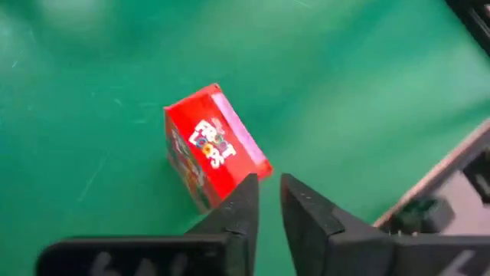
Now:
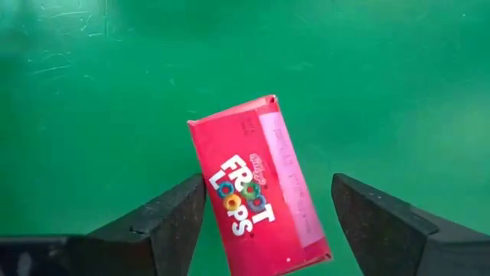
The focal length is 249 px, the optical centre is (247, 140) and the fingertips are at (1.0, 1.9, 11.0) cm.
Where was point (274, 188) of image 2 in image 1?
[231, 135]
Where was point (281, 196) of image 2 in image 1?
[237, 139]
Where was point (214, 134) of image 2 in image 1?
[184, 112]
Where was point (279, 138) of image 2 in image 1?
[227, 107]
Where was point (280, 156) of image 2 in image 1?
[230, 118]
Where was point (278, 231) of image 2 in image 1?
[240, 160]
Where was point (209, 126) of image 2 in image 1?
[179, 108]
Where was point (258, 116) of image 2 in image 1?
[211, 96]
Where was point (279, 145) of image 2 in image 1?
[228, 111]
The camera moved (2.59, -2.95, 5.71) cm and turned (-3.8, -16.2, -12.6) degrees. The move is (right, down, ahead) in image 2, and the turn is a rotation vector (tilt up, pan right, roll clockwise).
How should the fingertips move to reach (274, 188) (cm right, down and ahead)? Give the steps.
Same point in image 1: (231, 135)
Lens distortion: small
With the camera's turn undone = (231, 135) rotated by (3.8, 16.2, 12.6) degrees = (305, 123)
Shift in y = 123 - 188 = -65 px
Pixels from centre = 123 - 140 = -17 px
Depth = (focal length * move down - pixels from centre * move ahead) / shift = (249 * (-2.95) - (-17) * 5.71) / (-65) = (-734.55 - (-97.07)) / (-65) = -637.48 / (-65) = 9.8 cm
Right of the camera = (x - centre x) * depth / focal length = (274 - 247) * 9.8 / 249 = 1.1 cm
Down from the camera = (y - centre y) * depth / focal length = (188 - 140) * 9.8 / 249 = 1.9 cm
From the fingertips = (right, down, depth) - fingertips = (1.1, 1.9, 9.8) - (1.0, 1.9, 11.0) = (0.1, 0.0, -1.2) cm
Between the fingers? yes
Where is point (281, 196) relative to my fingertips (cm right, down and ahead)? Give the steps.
Same point in image 1: (237, 139)
Lens distortion: small
With the camera's turn undone = (237, 139) rotated by (3.8, 16.2, 12.6) degrees = (310, 128)
Shift in y = 128 - 196 = -68 px
Pixels from centre = 128 - 140 = -12 px
Depth = (focal length * move down - pixels from centre * move ahead) / shift = (249 * (-2.95) - (-12) * 5.71) / (-68) = (-734.55 - (-68.52)) / (-68) = -666.03 / (-68) = 9.8 cm
Right of the camera = (x - centre x) * depth / focal length = (281 - 247) * 9.8 / 249 = 1.3 cm
Down from the camera = (y - centre y) * depth / focal length = (196 - 140) * 9.8 / 249 = 2.2 cm
From the fingertips = (right, down, depth) - fingertips = (1.3, 2.2, 9.8) - (1.0, 1.9, 11.0) = (0.3, 0.3, -1.2) cm
Between the fingers? yes
